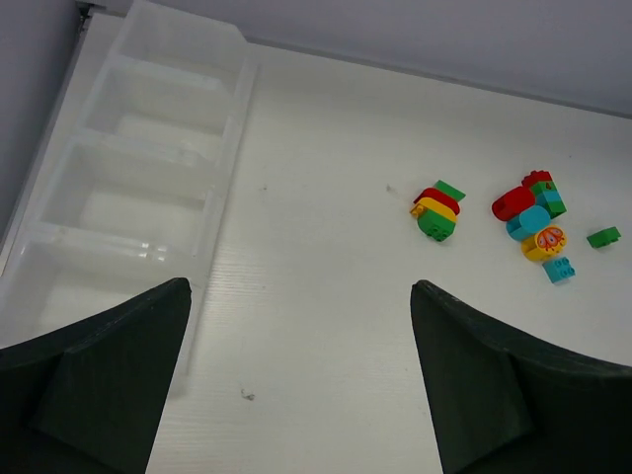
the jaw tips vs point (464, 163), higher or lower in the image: lower
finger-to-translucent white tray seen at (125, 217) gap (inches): 16.0
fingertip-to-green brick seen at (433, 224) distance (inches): 17.3
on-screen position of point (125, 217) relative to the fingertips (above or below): above
